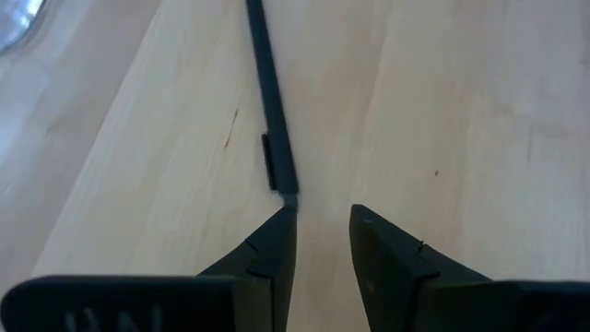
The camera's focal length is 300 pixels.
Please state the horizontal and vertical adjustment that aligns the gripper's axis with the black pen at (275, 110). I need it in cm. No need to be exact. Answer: left: 2cm, then up: 3cm
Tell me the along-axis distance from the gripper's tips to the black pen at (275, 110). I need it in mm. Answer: 58mm
